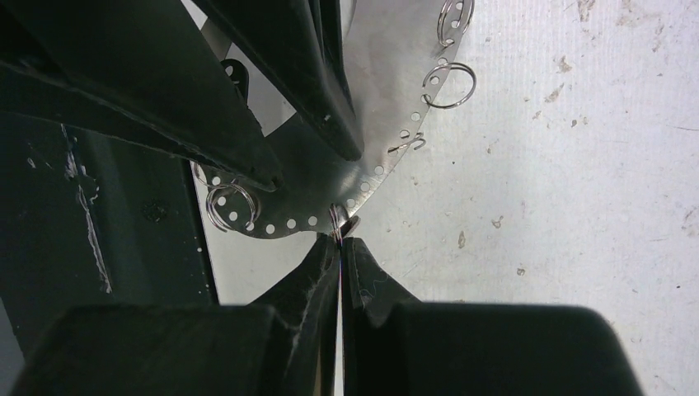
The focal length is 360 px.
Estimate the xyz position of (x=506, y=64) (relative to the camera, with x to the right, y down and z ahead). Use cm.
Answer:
(8.8, -7.3, 19.5)

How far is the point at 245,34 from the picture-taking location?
0.068 metres

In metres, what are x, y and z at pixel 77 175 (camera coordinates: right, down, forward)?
(-0.159, -0.013, 0.208)

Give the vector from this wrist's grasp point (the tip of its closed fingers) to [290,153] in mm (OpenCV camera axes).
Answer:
(-21, -36, 1)

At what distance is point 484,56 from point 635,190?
125 mm

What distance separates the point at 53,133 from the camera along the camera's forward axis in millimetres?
202

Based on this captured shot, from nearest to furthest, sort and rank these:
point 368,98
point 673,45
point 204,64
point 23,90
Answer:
point 23,90 → point 204,64 → point 368,98 → point 673,45

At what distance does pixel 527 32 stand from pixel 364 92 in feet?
0.362

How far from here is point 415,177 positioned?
0.211 meters

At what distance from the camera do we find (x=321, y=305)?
3.21 inches

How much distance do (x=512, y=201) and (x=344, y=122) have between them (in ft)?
0.499

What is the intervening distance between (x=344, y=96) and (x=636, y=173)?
199 mm

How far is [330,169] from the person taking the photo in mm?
148

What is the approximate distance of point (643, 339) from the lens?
0.239 m

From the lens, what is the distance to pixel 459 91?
19.9cm

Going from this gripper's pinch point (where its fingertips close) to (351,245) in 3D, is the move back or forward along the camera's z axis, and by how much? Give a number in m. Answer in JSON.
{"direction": "back", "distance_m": 0.022}

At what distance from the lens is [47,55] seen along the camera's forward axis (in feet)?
0.206

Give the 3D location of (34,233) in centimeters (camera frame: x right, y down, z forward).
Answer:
(-19.2, 2.2, 21.7)

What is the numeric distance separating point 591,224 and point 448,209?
9.0cm

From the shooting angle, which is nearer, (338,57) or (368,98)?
(338,57)

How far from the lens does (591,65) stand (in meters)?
0.196

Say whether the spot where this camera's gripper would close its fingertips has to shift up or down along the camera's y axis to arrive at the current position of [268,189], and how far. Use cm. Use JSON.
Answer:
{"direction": "up", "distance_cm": 2.1}

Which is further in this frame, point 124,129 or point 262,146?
point 262,146

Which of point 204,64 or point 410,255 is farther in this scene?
point 410,255

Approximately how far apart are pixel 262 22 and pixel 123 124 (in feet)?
0.150

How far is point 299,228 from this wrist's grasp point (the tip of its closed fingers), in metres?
0.018

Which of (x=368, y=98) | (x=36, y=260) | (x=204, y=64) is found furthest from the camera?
(x=36, y=260)
